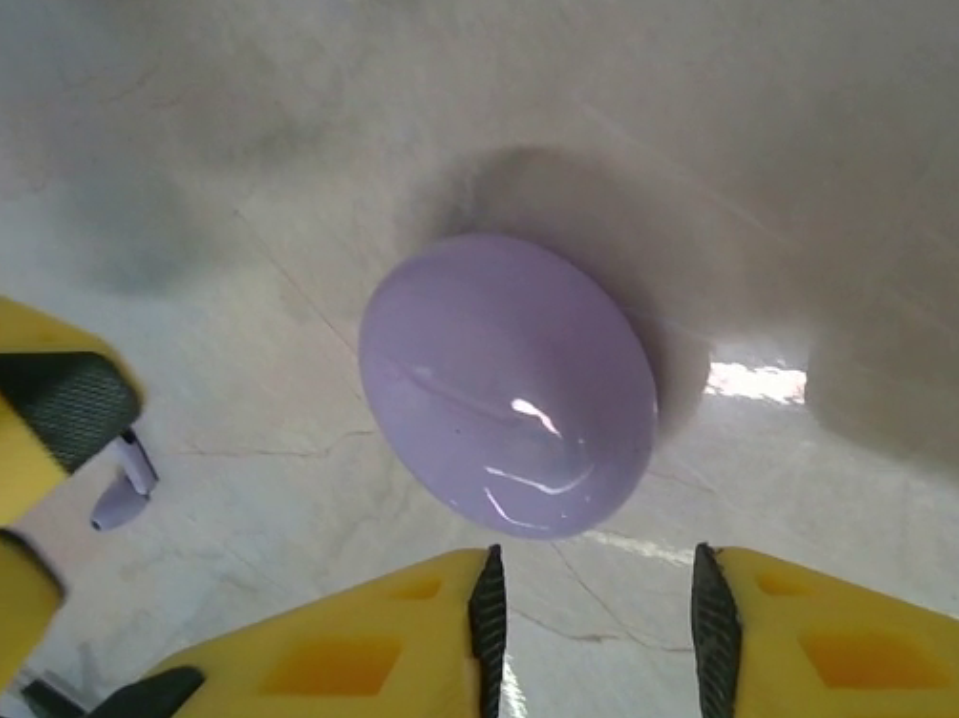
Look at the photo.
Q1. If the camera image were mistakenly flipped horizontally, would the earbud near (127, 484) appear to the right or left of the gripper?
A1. Right

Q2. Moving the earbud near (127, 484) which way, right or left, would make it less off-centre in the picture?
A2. Right

